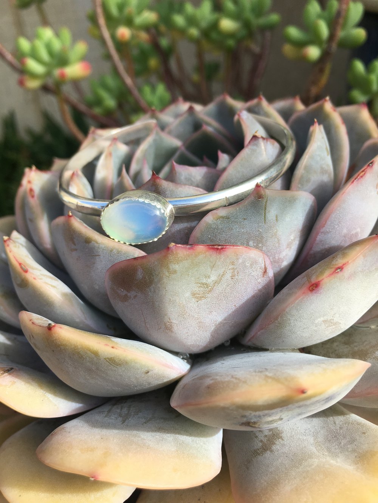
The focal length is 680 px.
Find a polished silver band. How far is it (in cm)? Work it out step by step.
Position in the image: (188, 200)
Opposite edges: (59, 182), (291, 162)
Size in the image = √((291 − 59)² + (182 − 162)²) = 233 px
True size ≈ 6.4 cm
Depth = focal length × true size / size in the image = 680 × 6.4 / 233 = 18.7 cm
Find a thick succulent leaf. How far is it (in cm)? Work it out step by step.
Position in the image: (263, 389)
Opposite edges: (171, 399), (366, 369)
Size in the image = √((366 − 171)² + (399 − 369)²) = 197 px
True size ≈ 4.3 cm
Depth = focal length × true size / size in the image = 680 × 4.3 / 197 = 14.8 cm
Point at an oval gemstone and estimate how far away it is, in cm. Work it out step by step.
Position in the image: (134, 220)
Opposite edges: (101, 219), (170, 222)
Size in the image = √((170 − 101)² + (222 − 219)²) = 69 px
True size ≈ 1.8 cm
Depth = focal length × true size / size in the image = 680 × 1.8 / 69 = 17.7 cm
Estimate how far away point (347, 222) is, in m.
0.167
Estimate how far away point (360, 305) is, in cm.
15.9
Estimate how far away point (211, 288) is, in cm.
15.6
